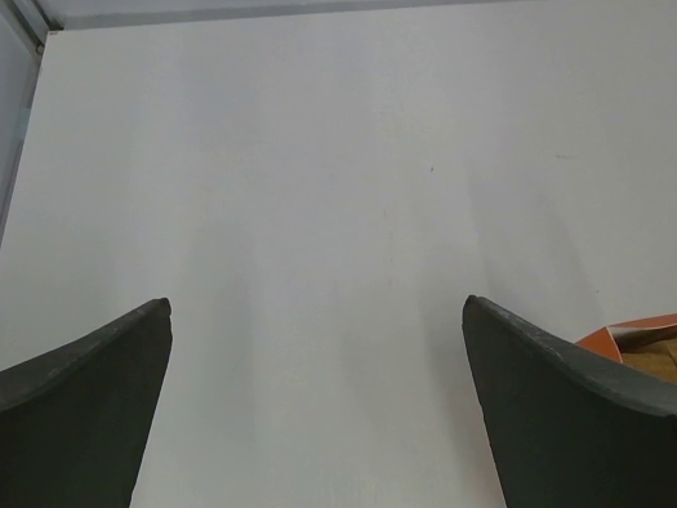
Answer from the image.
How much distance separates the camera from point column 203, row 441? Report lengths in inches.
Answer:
12.8 inches
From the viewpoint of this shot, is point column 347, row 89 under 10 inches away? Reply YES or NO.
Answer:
NO
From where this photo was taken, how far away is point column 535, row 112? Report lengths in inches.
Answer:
16.8 inches
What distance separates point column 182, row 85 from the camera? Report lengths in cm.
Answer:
43.9 centimeters
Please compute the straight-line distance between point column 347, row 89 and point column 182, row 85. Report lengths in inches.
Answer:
5.7 inches
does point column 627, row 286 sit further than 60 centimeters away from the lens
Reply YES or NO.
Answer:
NO
